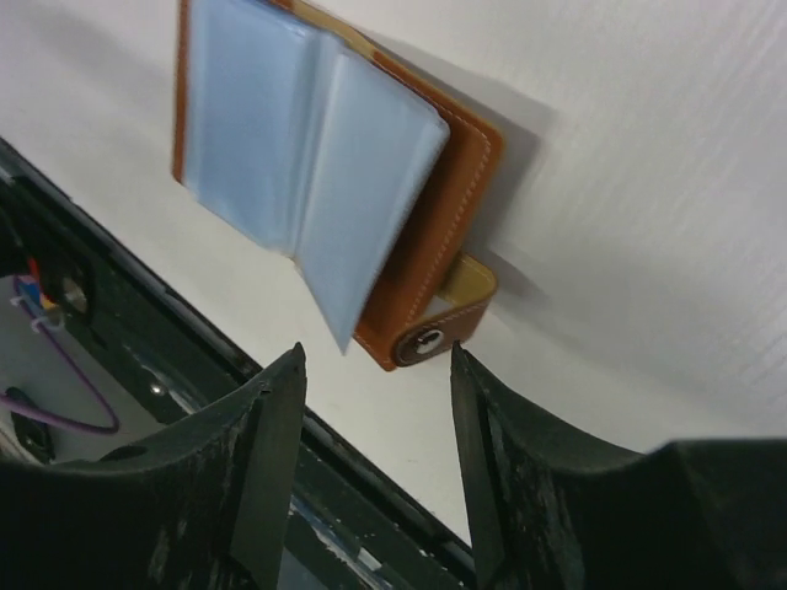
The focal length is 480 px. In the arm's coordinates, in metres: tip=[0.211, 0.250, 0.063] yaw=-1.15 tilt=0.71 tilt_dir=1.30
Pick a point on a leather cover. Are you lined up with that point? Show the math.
Leather cover: pixel (424, 267)
Going straight down, the gripper lands at: (390, 350)
Offset right in the image: about -0.002 m
Offset up in the image: about 0.021 m
Image right, in the arm's axes = (cos(yaw), sin(yaw)) = (cos(-1.15), sin(-1.15)) = (0.408, -0.913)
Image up, in the arm's axes = (-sin(yaw), cos(yaw)) = (0.913, 0.408)
Move = offset right * image right + offset up * image up = -0.002 * (0.408, -0.913) + 0.021 * (0.913, 0.408) = (0.018, 0.010) m
New position = tip + move = (0.211, 0.250) + (0.018, 0.010) = (0.229, 0.260) m
Length of the move = sqrt(0.018^2 + 0.010^2) = 0.021 m
Lined up (within 0.02 m)? 0.021 >= 0.02, so no
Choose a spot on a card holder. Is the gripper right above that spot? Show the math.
Card holder: pixel (317, 144)
Going straight down, the gripper lands at: (390, 350)
Offset right in the image: about -0.053 m
Offset up in the image: about 0.057 m
Image right, in the arm's axes = (cos(yaw), sin(yaw)) = (cos(-1.15), sin(-1.15)) = (0.408, -0.913)
Image up, in the arm's axes = (-sin(yaw), cos(yaw)) = (0.913, 0.408)
Move = offset right * image right + offset up * image up = -0.053 * (0.408, -0.913) + 0.057 * (0.913, 0.408) = (0.030, 0.072) m
New position = tip + move = (0.211, 0.250) + (0.030, 0.072) = (0.241, 0.322) m
Length of the move = sqrt(0.030^2 + 0.072^2) = 0.078 m
Lined up (within 0.02 m)? 0.078 >= 0.02, so no
